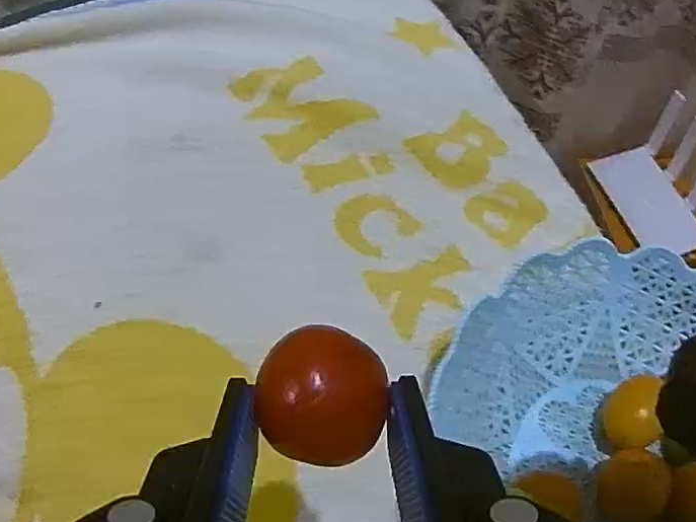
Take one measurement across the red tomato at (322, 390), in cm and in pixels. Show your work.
True span ≈ 2.7 cm
Opposite edges: (300, 461), (343, 330)
Span in the image = sqrt((343 - 300)^2 + (461 - 330)^2) = 138 px
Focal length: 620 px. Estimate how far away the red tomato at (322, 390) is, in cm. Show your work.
Depth = focal length * true span / span in the image = 620 * 2.7 / 138 = 12.1 cm
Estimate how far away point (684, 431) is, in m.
0.140
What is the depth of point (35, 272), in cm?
33.8
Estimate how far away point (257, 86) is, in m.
0.410
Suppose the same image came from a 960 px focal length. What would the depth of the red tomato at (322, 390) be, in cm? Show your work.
Depth = focal length * true span / span in the image = 960 * 2.7 / 138 = 18.8 cm
